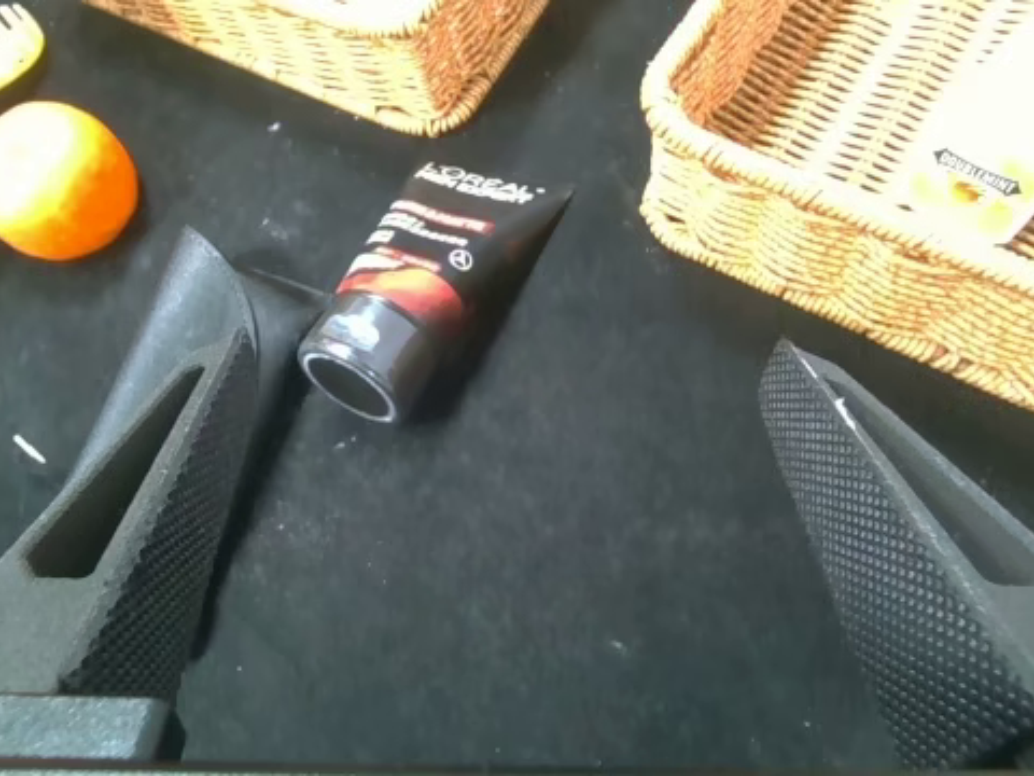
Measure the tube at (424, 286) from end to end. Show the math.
Real size ≈ 12.2 cm
Edge pixels: (341, 404), (500, 179)
Apparent size = √((500 − 341)² + (404 − 179)²) = 276 px
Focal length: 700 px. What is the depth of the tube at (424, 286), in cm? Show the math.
Depth = focal length × real size / apparent size = 700 × 12.2 / 276 = 30.9 cm
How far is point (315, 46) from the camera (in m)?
0.318
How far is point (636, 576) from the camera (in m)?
0.247
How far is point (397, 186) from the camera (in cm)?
33.0
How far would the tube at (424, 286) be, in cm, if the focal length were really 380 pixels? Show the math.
Depth = focal length × real size / apparent size = 380 × 12.2 / 276 = 16.8 cm
